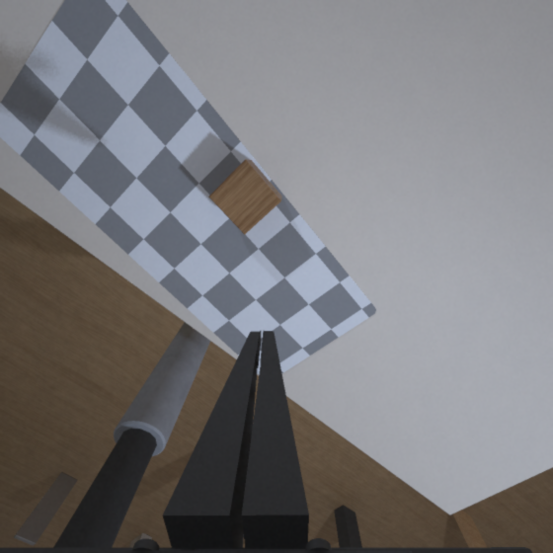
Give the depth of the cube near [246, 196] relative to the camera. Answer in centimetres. 26.8 centimetres
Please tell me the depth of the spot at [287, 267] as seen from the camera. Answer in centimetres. 35.1 centimetres
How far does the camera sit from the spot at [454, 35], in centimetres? 25.8 centimetres
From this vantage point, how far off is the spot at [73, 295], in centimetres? 136.1 centimetres
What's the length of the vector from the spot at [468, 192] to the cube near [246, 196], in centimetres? 25.7 centimetres
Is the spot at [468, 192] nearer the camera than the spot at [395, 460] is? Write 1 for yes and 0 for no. 1
